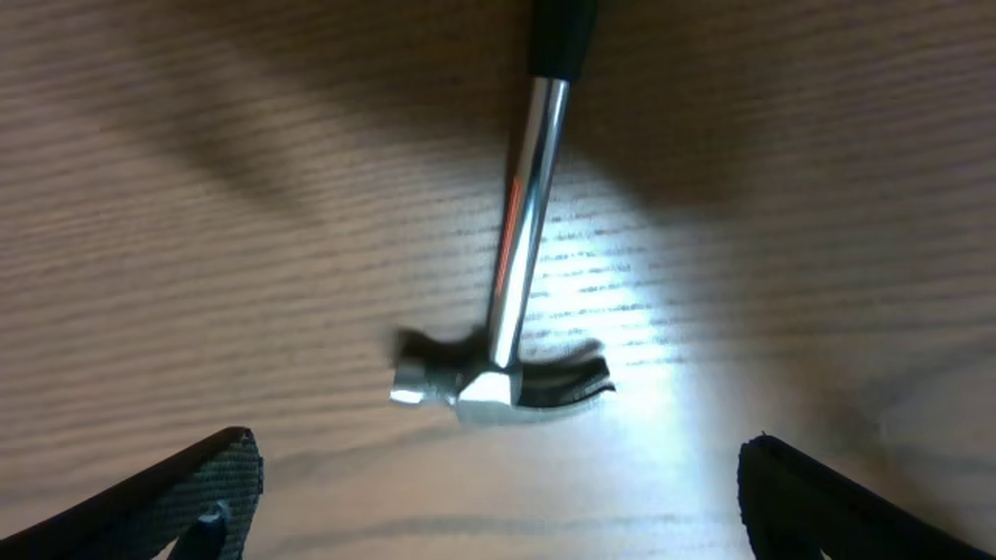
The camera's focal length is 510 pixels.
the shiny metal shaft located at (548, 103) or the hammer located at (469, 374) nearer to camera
the shiny metal shaft
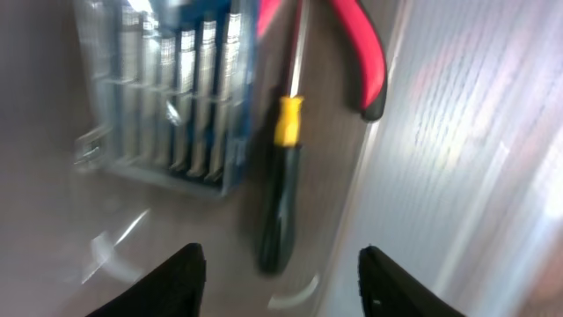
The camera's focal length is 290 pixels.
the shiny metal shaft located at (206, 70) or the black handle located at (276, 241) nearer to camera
the shiny metal shaft
